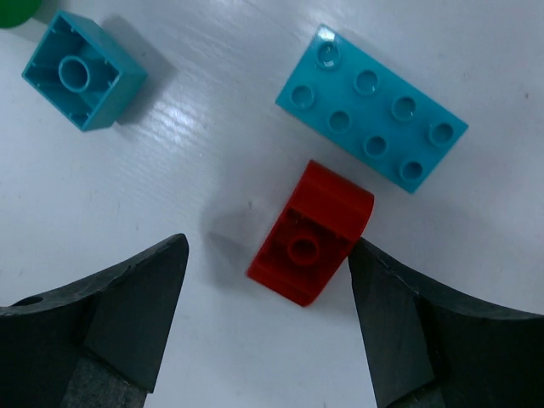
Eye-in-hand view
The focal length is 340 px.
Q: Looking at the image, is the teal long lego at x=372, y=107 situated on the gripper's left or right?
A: right
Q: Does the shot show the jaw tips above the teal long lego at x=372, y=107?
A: no
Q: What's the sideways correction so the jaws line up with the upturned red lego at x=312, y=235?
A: 1.9 centimeters to the right
